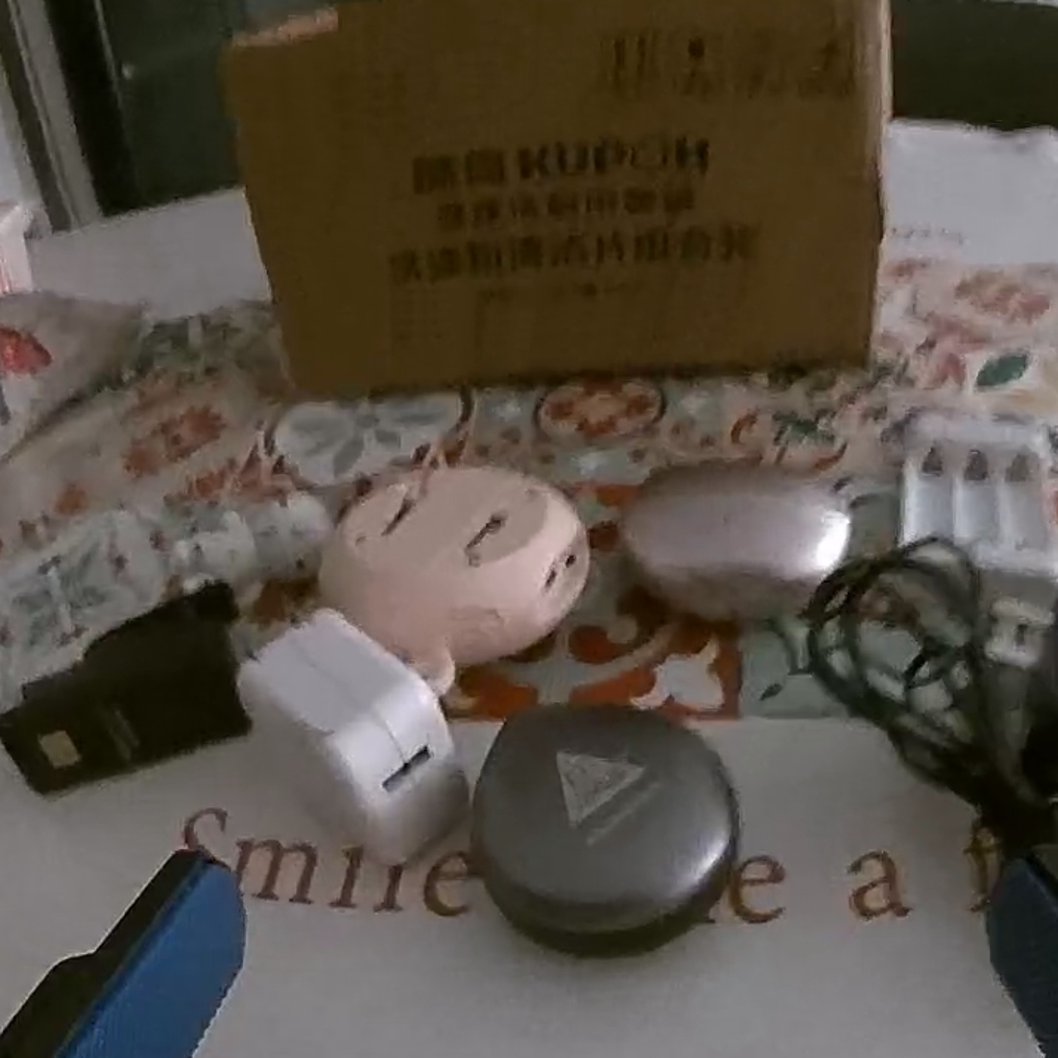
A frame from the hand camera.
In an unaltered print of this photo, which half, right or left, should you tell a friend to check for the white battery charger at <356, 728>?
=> Left
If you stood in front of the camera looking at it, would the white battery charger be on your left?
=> No
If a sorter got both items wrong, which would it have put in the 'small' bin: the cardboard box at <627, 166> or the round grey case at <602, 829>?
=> The cardboard box
